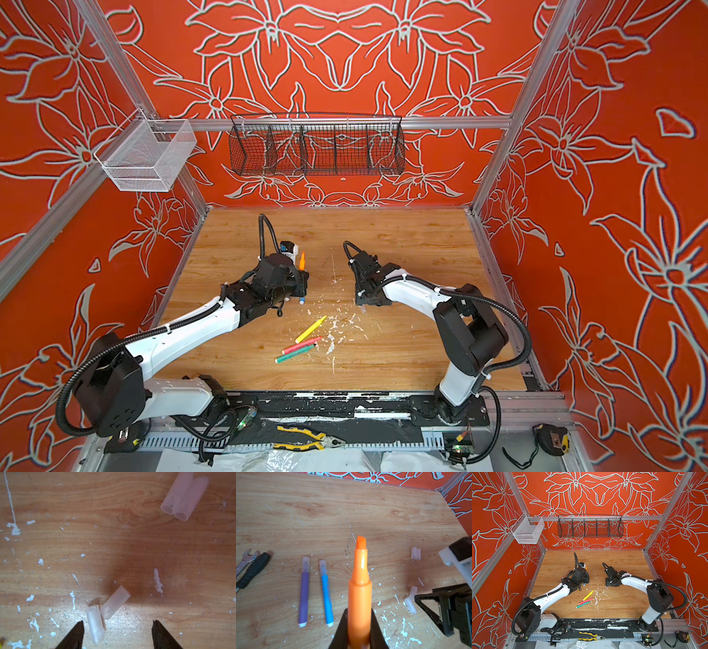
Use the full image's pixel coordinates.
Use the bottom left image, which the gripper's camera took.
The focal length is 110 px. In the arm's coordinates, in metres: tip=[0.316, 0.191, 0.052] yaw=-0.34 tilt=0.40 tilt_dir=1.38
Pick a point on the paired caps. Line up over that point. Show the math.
Paired caps: at (184, 495)
Spot straight below the gripper: (119, 607)
Error right in the image ≈ 0.068 m
Error up in the image ≈ 0.114 m
Image right, in the arm's axes = (cos(yaw), sin(yaw)) = (cos(-0.34), sin(-0.34)) = (0.943, -0.333)
Image up, in the arm's axes = (-sin(yaw), cos(yaw)) = (0.333, 0.943)
Move = error right × image right + error up × image up = 0.068 × (0.943, -0.333) + 0.114 × (0.333, 0.943) = (0.102, 0.085) m
Target = tip + move = (0.316, 0.191) + (0.102, 0.085) = (0.418, 0.276) m
Length of the move = √(0.102² + 0.085²) = 0.133 m
Lined up before the move (within 0.02 m)? 0.133 ≥ 0.02, so no
